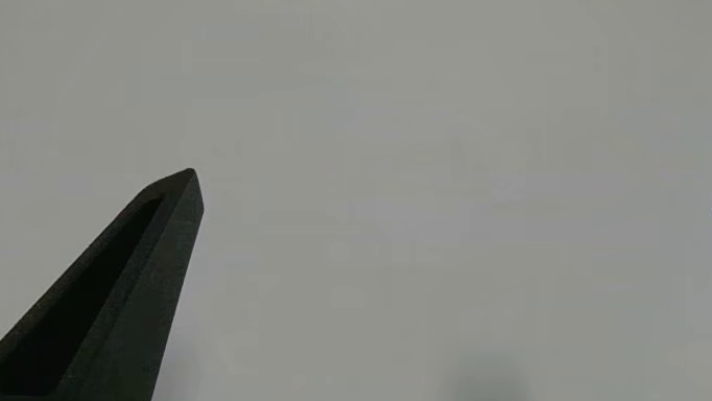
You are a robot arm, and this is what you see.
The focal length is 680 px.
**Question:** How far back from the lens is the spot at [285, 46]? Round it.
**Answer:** 35 cm

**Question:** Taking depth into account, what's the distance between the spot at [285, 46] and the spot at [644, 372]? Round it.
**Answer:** 23 cm

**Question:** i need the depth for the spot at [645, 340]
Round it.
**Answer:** 24 cm

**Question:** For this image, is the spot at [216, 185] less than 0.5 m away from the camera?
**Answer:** Yes

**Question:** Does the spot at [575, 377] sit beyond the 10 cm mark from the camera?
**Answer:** Yes

